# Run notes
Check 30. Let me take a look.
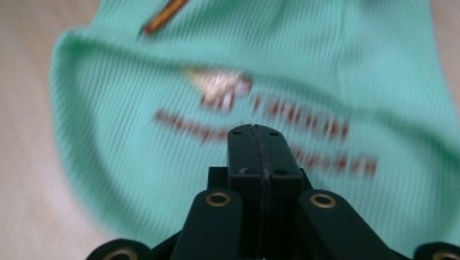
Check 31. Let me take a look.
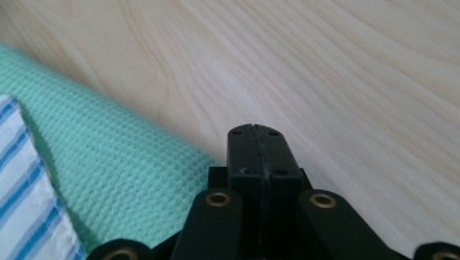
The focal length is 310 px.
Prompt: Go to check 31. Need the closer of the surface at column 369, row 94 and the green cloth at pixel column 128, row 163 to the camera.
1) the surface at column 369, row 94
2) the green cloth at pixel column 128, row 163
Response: 2

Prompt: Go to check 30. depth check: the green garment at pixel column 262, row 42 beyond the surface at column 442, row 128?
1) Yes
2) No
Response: 1

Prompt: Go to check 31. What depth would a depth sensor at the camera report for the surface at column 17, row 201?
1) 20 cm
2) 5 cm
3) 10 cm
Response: 3

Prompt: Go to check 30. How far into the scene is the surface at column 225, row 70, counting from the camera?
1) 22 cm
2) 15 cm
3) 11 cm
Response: 2

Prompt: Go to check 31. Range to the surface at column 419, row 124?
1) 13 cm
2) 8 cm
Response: 1

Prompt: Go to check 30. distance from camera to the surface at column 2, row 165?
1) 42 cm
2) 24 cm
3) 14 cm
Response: 3

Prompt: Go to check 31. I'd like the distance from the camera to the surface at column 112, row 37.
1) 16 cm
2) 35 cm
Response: 1

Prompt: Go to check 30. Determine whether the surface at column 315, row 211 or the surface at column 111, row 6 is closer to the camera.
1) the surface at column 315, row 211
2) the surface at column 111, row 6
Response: 1

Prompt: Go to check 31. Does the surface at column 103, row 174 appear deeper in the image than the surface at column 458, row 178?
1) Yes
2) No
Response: 2

